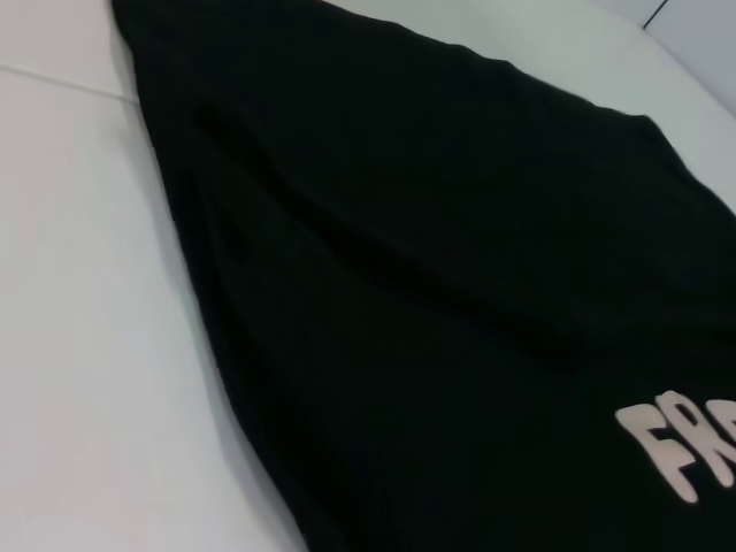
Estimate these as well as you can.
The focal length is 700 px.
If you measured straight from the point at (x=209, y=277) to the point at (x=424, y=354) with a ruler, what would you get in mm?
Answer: 82
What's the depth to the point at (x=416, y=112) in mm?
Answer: 423
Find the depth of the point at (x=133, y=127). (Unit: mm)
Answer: 290
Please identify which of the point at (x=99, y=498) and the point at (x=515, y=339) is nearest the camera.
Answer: point at (x=99, y=498)
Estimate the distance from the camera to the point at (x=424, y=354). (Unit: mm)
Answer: 256
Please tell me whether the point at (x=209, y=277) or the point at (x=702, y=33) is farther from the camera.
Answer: point at (x=702, y=33)
